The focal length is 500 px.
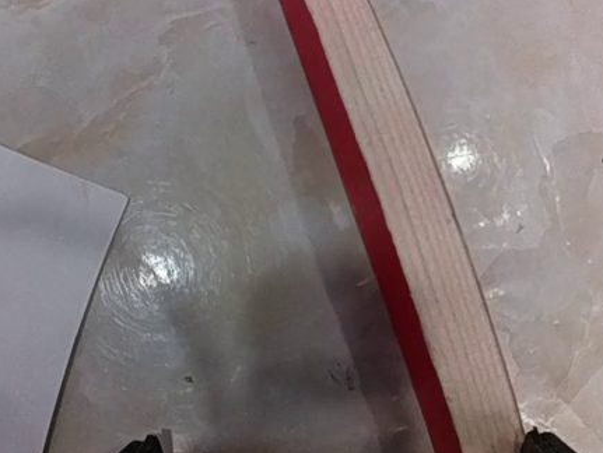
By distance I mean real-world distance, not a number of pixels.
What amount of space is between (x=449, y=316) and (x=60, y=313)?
0.088m

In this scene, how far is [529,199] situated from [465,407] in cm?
6.1

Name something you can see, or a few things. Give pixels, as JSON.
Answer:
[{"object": "clear sheet", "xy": [235, 306]}]

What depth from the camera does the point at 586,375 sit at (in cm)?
12.0

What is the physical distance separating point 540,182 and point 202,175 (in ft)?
0.300

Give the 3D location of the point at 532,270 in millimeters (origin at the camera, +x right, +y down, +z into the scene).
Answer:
(62, 12, 122)

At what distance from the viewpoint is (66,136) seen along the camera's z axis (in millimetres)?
113

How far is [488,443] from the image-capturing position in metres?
0.098

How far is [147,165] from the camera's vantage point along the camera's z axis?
114 millimetres

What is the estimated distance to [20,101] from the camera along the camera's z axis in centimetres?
11.2

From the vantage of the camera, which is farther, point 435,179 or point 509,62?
point 509,62

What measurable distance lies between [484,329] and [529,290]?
27 mm

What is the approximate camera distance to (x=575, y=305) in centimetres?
12.3

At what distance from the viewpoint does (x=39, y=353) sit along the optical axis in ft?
0.336

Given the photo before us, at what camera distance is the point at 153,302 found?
0.109 m

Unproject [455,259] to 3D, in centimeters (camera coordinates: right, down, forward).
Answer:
(3.4, 0.7, 10.7)

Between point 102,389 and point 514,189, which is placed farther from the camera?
point 514,189

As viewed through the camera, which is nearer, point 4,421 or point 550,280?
point 4,421
